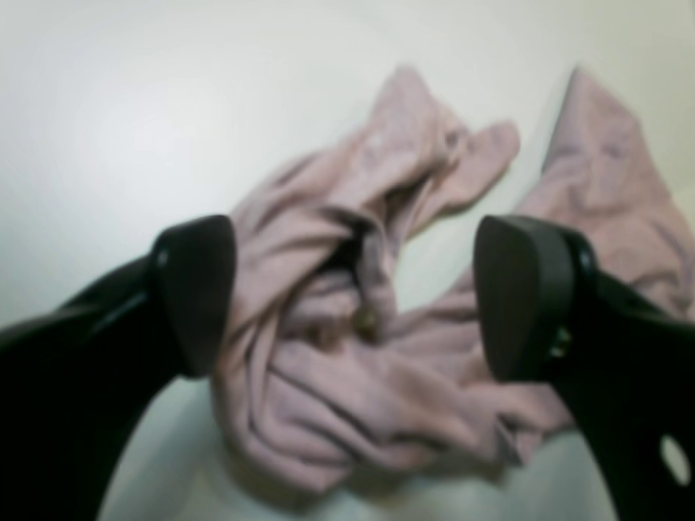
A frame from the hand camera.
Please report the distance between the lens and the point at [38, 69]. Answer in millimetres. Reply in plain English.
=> Close to 194 millimeters.
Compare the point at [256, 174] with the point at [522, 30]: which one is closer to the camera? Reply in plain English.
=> The point at [256, 174] is closer to the camera.
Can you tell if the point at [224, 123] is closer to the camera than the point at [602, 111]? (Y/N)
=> Y.
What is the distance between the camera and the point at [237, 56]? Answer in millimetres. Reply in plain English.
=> 230 millimeters from the camera.
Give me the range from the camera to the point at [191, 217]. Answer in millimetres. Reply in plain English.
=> Somewhere near 205 millimeters.
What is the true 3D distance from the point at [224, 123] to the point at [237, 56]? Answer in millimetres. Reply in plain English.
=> Looks like 44 millimeters.
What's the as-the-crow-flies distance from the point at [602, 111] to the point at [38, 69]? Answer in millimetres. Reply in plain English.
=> It's about 379 millimeters.
